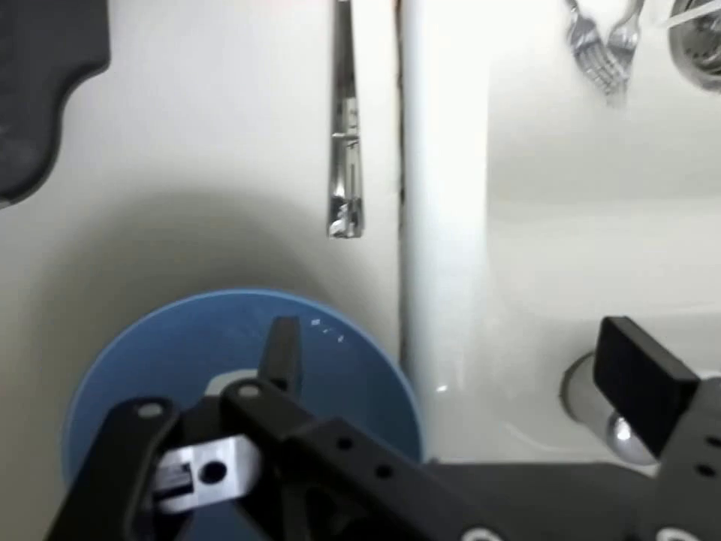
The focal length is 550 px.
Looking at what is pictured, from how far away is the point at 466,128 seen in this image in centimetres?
29.3

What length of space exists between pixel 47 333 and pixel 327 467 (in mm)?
276

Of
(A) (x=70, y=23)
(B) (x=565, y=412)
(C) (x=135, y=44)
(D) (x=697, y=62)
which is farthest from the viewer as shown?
(D) (x=697, y=62)

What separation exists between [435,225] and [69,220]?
198mm

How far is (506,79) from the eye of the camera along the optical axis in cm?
47.0

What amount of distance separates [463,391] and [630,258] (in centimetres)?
13.8

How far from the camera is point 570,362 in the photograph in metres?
0.321

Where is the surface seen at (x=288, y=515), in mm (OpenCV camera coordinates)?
(-13, 43, 97)

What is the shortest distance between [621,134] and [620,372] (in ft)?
1.319

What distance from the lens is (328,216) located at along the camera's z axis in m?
0.303

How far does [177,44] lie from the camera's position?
0.280 m

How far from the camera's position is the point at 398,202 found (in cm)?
30.5

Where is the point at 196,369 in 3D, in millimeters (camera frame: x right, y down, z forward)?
(-93, 56, 308)

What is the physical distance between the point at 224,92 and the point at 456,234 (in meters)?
0.145

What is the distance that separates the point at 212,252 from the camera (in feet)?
0.989

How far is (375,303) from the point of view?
31.4cm

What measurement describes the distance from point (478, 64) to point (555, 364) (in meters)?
0.172

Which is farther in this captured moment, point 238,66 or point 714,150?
point 714,150

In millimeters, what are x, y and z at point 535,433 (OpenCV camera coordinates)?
(102, 95, 324)

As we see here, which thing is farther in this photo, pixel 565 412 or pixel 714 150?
pixel 714 150

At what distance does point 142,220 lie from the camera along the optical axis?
0.970ft

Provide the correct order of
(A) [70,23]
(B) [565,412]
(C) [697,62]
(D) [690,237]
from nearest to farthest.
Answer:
(A) [70,23]
(B) [565,412]
(D) [690,237]
(C) [697,62]

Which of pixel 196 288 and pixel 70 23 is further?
pixel 196 288
